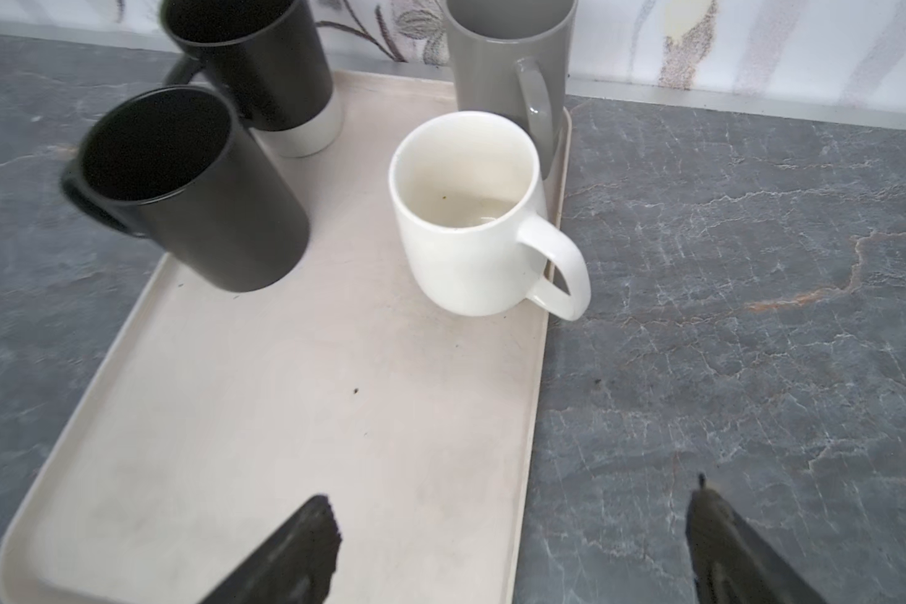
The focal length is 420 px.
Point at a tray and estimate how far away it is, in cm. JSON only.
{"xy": [289, 392], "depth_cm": 26.2}
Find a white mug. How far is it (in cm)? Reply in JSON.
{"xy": [482, 239], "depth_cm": 21.1}
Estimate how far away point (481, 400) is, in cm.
25.8
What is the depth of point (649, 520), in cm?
23.3
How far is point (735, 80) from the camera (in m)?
0.393
